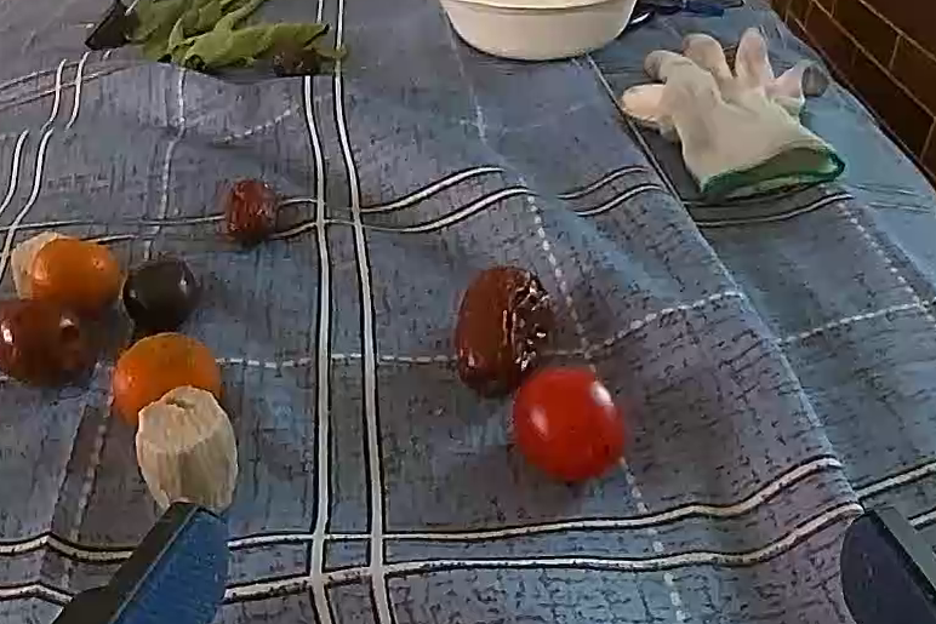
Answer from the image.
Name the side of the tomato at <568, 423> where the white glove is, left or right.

right

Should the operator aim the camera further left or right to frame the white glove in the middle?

right

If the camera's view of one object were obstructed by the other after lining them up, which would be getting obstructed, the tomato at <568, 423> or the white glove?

the white glove

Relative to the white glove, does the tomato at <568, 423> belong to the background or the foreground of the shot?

the foreground

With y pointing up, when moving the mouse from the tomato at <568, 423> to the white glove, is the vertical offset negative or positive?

positive

